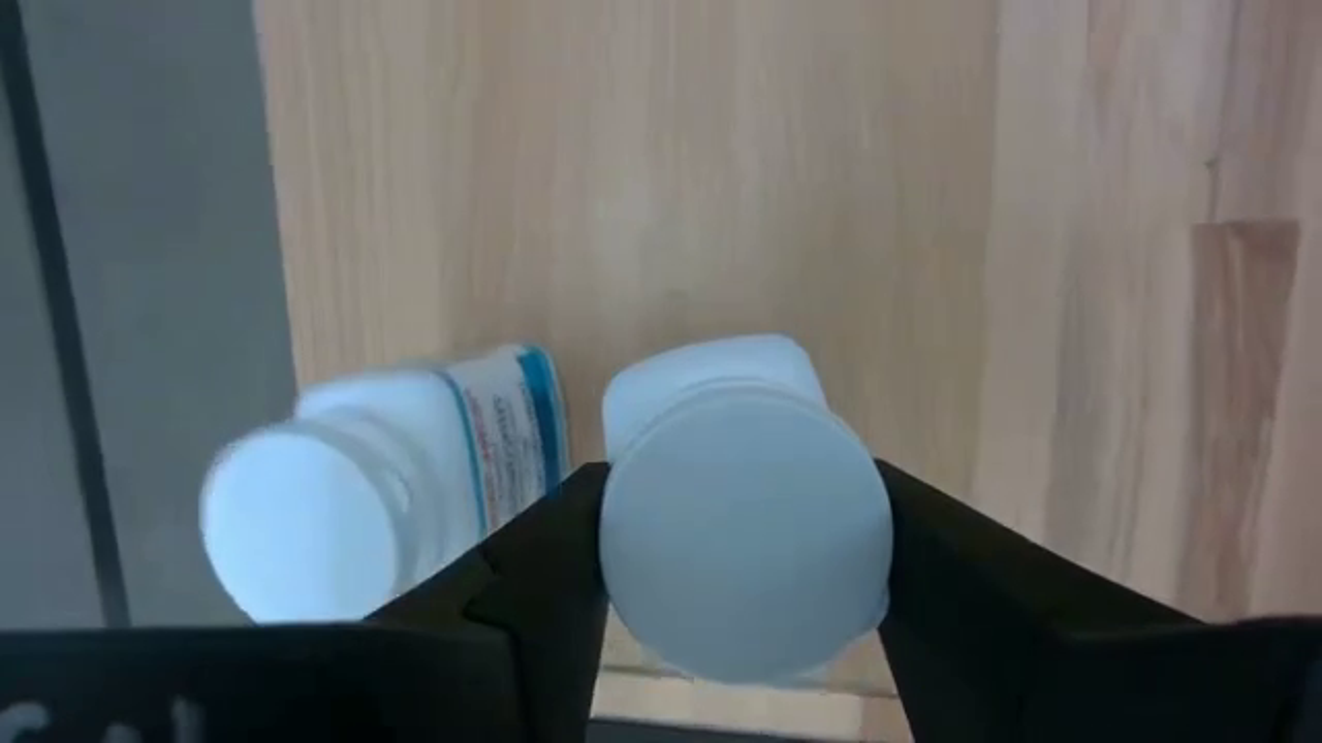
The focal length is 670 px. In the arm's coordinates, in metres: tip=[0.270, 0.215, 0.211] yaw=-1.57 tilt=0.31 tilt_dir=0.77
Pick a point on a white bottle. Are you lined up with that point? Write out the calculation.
White bottle: pixel (746, 531)
Where the gripper would land: (729, 495)
Error right in the picture: about 0.005 m
Error up in the picture: about 0.003 m
Picture right, in the arm's axes = (cos(yaw), sin(yaw)) = (cos(-1.57), sin(-1.57)) = (0.001, -1.000)
Picture up, in the arm's axes = (-sin(yaw), cos(yaw)) = (1.000, 0.001)
Move = error right * picture right + error up * picture up = 0.005 * (0.001, -1.000) + 0.003 * (1.000, 0.001) = (0.003, -0.005) m
Target = tip + move = (0.270, 0.215) + (0.003, -0.005) = (0.273, 0.210) m
Length of the move = sqrt(0.003^2 + (-0.005)^2) = 0.006 m
Lined up (within 0.02 m)? 0.006 < 0.02, so yes
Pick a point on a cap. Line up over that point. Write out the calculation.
Cap: pixel (618, 486)
Where the gripper would land: (729, 495)
Error right in the picture: about -0.011 m
Error up in the picture: about 0.009 m
Picture right, in the arm's axes = (cos(yaw), sin(yaw)) = (cos(-1.57), sin(-1.57)) = (0.001, -1.000)
Picture up, in the arm's axes = (-sin(yaw), cos(yaw)) = (1.000, 0.001)
Move = error right * picture right + error up * picture up = -0.011 * (0.001, -1.000) + 0.009 * (1.000, 0.001) = (0.009, 0.011) m
Target = tip + move = (0.270, 0.215) + (0.009, 0.011) = (0.279, 0.226) m
Length of the move = sqrt(0.009^2 + 0.011^2) = 0.014 m
Lined up before the move (within 0.02 m)? 0.014 < 0.02, so yes
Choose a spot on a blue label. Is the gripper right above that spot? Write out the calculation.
Blue label: pixel (544, 413)
Where the gripper would land: (729, 495)
Error right in the picture: about -0.054 m
Error up in the picture: about 0.003 m
Picture right, in the arm's axes = (cos(yaw), sin(yaw)) = (cos(-1.57), sin(-1.57)) = (0.001, -1.000)
Picture up, in the arm's axes = (-sin(yaw), cos(yaw)) = (1.000, 0.001)
Move = error right * picture right + error up * picture up = -0.054 * (0.001, -1.000) + 0.003 * (1.000, 0.001) = (0.003, 0.054) m
Target = tip + move = (0.270, 0.215) + (0.003, 0.054) = (0.273, 0.269) m
Length of the move = sqrt(0.003^2 + 0.054^2) = 0.054 m
Lined up (within 0.02 m)? 0.054 >= 0.02, so no
